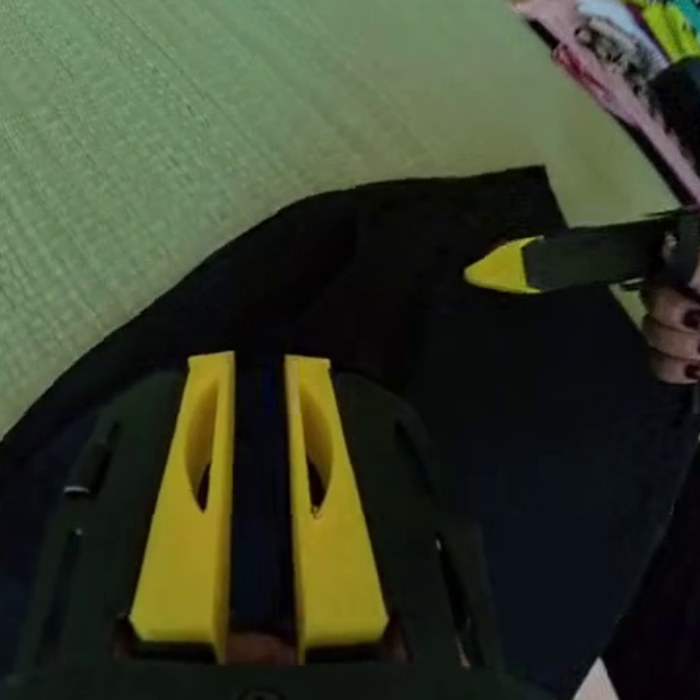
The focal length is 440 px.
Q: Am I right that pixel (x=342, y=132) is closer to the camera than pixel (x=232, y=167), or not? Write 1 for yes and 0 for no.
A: 0
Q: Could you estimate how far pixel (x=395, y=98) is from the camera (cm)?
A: 48.7 centimeters
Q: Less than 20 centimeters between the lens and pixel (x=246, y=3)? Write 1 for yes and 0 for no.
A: 0
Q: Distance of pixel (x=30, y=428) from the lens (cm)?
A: 22.4 centimeters
